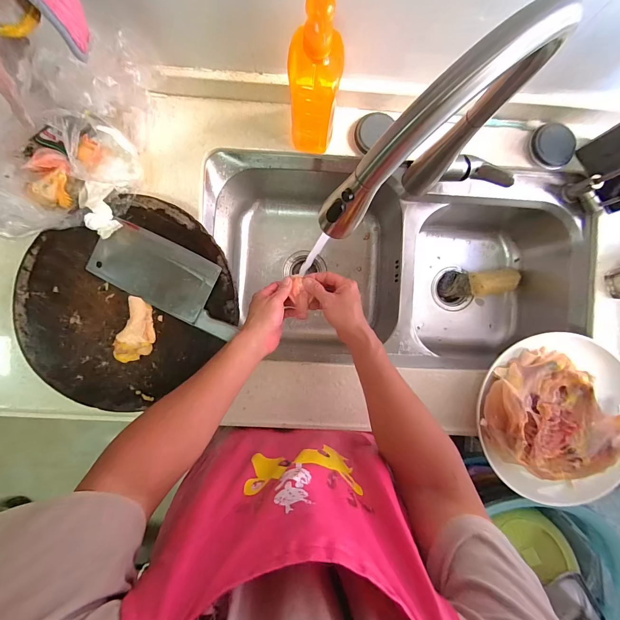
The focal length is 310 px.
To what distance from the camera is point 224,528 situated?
26.9 centimetres

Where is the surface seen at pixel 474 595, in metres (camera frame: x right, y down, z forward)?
(0.130, 0.227, 0.248)

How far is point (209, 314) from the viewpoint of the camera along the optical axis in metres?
0.53

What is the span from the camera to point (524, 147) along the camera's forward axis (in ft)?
1.97

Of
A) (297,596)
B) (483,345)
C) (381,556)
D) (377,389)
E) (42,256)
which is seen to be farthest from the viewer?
(483,345)

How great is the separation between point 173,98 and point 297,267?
43.2 cm

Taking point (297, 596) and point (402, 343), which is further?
point (402, 343)

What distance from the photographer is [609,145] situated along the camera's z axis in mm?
540

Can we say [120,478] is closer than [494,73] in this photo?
No

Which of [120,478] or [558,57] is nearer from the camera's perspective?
[120,478]

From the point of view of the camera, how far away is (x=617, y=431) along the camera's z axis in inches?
20.47

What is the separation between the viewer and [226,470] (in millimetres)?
390

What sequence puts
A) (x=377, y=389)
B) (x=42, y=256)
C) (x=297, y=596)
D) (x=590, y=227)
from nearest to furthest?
(x=297, y=596) < (x=377, y=389) < (x=42, y=256) < (x=590, y=227)

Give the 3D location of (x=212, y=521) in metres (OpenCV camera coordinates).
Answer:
(-0.088, 0.192, 0.285)

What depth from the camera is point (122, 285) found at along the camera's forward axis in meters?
0.53

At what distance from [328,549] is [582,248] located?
72.1cm

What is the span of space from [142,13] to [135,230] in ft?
1.05

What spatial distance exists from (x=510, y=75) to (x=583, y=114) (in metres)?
0.39

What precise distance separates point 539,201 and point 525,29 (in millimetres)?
480

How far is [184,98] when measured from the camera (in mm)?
572

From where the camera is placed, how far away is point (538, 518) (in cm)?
62.5

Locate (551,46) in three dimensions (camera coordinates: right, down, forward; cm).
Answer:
(21.8, -23.7, 28.2)

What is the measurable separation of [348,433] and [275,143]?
540 mm
